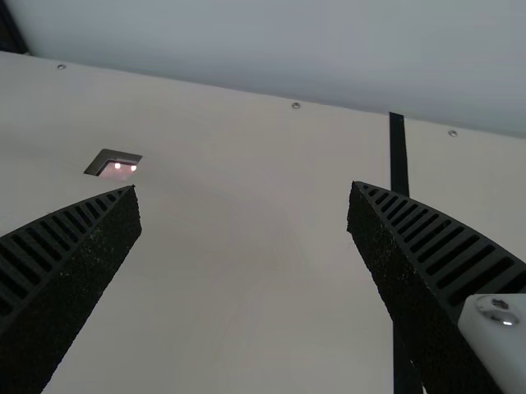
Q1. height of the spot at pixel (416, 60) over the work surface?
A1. 7.7 centimetres.

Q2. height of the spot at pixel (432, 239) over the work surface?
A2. 25.8 centimetres.

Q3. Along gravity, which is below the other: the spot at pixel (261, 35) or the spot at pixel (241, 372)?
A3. The spot at pixel (241, 372).

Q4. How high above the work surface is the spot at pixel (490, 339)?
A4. 27.2 centimetres.

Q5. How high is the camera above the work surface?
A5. 32.8 centimetres.

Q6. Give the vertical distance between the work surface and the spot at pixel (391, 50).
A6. 8.6 centimetres.

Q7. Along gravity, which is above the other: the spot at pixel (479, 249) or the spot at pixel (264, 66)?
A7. The spot at pixel (479, 249).

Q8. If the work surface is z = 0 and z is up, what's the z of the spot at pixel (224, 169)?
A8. 0.0 centimetres.

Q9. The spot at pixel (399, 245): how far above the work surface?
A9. 25.6 centimetres.

